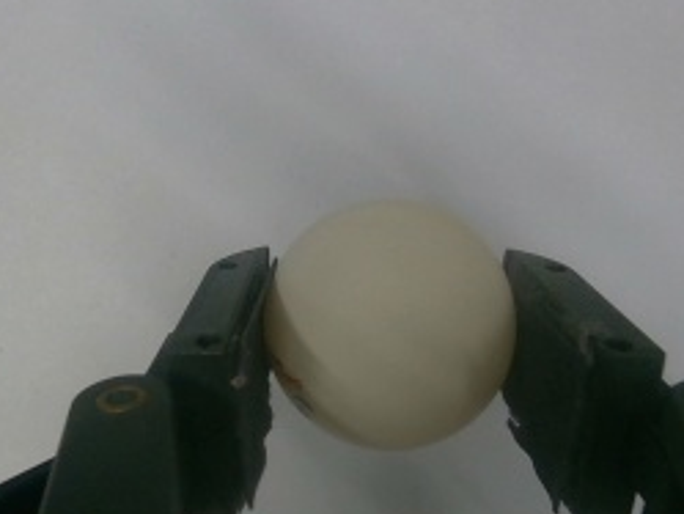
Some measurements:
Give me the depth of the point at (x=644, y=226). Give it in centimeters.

About 17.8cm.

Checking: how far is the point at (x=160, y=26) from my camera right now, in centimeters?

Approximately 18.3cm.

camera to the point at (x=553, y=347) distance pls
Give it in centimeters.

It's 7.9cm away.

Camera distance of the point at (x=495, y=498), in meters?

0.155m, roughly.

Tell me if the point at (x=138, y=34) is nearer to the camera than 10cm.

no

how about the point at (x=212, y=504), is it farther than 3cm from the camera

yes

